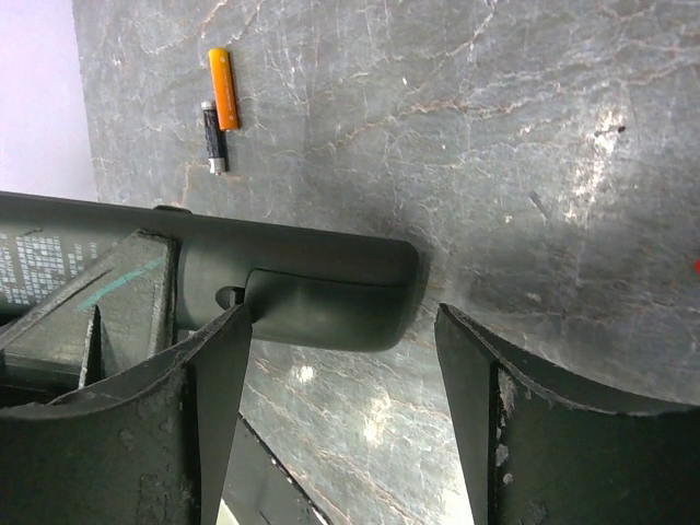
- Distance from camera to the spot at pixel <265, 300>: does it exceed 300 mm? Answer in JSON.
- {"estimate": false}
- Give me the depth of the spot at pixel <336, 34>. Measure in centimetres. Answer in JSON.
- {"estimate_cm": 17.4}
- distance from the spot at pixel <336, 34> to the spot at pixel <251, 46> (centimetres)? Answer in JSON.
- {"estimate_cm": 6.6}
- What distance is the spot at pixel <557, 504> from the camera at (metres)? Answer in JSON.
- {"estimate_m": 0.069}
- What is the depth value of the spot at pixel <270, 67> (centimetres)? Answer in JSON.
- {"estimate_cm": 21.1}
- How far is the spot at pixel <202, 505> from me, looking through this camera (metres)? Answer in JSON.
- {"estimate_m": 0.098}
